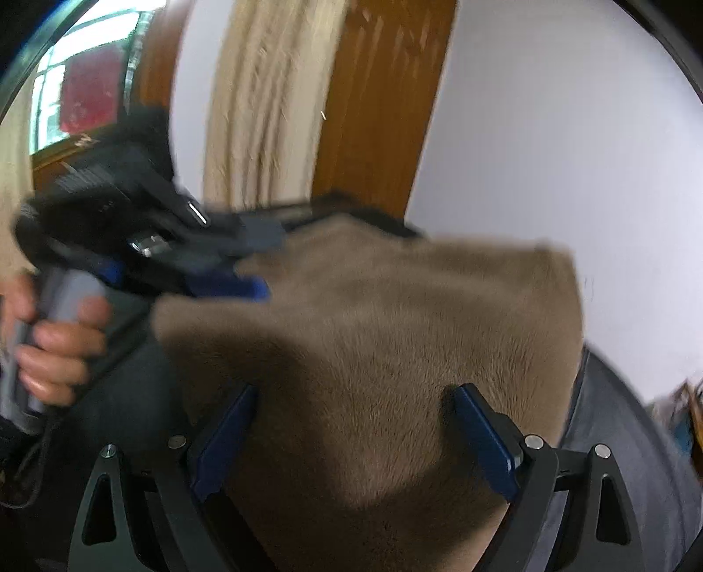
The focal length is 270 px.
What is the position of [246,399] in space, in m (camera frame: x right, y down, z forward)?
(-0.040, 0.033, 0.090)

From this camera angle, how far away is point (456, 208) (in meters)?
1.536

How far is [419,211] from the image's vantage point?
1.760 m

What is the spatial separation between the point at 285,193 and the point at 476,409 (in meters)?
1.021

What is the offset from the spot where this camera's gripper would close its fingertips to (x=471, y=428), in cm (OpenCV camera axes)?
(4.0, 0.6, -4.4)

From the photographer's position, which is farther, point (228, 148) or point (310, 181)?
point (310, 181)

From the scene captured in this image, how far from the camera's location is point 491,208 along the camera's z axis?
4.447 feet

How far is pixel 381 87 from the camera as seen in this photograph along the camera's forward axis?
1049 mm

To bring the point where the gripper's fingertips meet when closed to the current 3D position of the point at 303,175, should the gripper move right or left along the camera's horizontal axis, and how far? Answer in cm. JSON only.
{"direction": "left", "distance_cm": 20.4}

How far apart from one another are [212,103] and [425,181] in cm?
138.9

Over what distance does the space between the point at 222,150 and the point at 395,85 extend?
991 mm

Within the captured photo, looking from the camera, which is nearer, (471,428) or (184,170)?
(471,428)

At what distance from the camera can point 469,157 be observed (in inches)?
52.53

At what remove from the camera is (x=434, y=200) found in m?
1.634

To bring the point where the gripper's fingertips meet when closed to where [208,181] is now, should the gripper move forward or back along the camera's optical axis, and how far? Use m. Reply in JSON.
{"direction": "forward", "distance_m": 0.673}

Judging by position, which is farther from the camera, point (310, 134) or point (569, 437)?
point (310, 134)

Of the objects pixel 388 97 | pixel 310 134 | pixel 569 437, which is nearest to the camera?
pixel 569 437

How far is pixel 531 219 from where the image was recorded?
3.896 feet

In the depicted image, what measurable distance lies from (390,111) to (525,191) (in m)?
0.846

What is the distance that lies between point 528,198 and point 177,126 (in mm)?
1613

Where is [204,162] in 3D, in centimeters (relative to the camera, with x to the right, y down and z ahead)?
(-54.8, -53.0, 77.1)

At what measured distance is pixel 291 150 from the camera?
83.2 cm

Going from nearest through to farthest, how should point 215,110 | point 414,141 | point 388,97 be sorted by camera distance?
point 215,110, point 388,97, point 414,141

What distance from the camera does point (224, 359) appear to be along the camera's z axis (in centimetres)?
11.1

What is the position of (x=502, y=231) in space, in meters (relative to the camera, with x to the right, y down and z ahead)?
(0.826, -0.441, 1.346)

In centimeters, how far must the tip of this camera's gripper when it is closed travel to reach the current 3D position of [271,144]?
95.2

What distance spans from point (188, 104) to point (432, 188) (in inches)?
58.53
